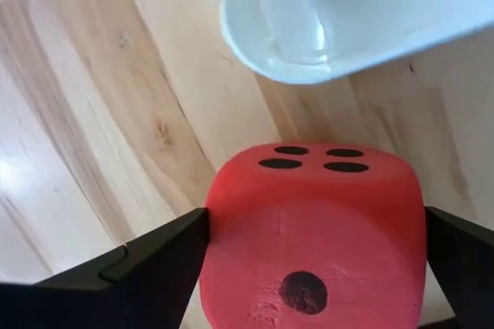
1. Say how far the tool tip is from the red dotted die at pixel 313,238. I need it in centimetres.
1.5
